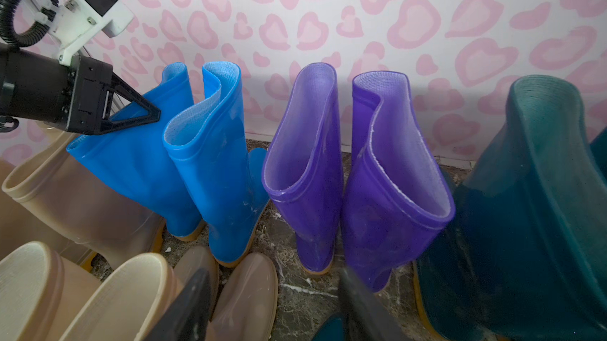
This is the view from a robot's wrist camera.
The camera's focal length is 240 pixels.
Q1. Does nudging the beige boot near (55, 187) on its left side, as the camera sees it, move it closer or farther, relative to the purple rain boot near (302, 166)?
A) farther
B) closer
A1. B) closer

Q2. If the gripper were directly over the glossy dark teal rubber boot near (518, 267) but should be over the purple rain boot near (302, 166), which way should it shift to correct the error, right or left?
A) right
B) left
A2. B) left

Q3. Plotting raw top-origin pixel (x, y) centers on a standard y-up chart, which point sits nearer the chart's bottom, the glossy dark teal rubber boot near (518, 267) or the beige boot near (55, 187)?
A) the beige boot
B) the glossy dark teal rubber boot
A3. A) the beige boot

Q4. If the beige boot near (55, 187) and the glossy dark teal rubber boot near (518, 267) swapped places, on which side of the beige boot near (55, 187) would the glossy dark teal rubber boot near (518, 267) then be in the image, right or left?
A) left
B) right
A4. A) left

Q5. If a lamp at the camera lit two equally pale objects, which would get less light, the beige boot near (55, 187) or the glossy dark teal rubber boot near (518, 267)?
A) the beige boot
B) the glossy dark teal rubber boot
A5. A) the beige boot

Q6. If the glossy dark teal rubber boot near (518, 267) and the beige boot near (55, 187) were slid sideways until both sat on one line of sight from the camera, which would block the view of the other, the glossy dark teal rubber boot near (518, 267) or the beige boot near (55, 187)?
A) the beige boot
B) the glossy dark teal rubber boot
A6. B) the glossy dark teal rubber boot

